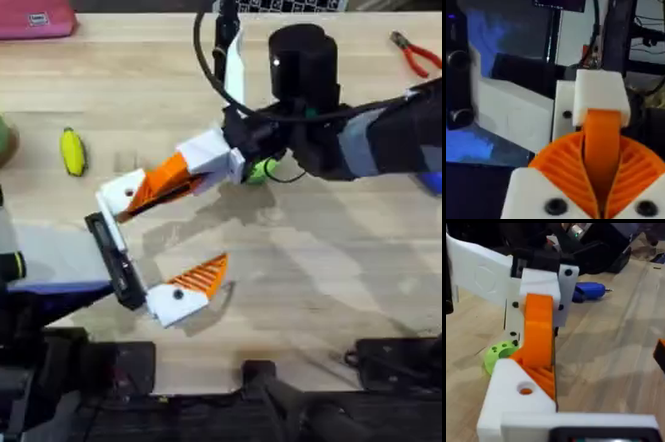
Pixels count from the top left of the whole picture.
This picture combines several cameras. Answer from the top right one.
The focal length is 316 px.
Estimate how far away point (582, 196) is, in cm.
15.2
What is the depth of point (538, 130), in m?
0.295
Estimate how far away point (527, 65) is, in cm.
33.3
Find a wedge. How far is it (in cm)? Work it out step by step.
Position in the image: (602, 134)
Edges: (583, 163), (618, 165)
Apparent size = sqrt((618 - 583)^2 + (165 - 163)^2) = 35 px
Physical size ≈ 1.9 cm
Distance = focal length * physical size / apparent size = 316 * 1.9 / 35 = 17.2 cm
